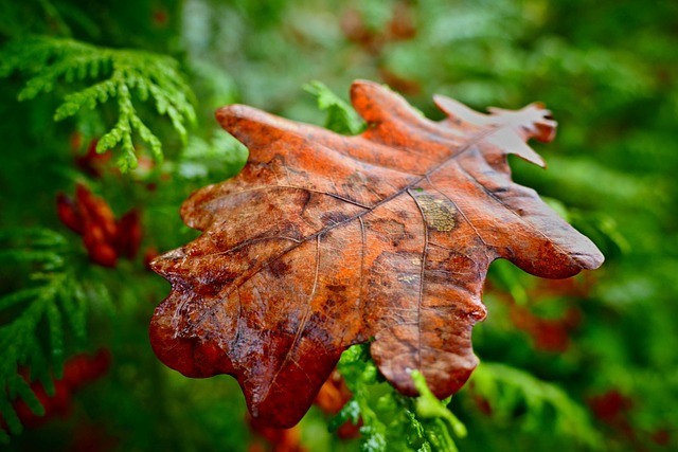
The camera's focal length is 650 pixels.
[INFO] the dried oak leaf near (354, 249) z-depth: 138 mm
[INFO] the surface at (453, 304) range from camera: 130 mm
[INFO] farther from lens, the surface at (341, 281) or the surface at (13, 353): the surface at (13, 353)
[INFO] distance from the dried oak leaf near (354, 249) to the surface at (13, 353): 95 mm
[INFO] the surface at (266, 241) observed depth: 138 mm
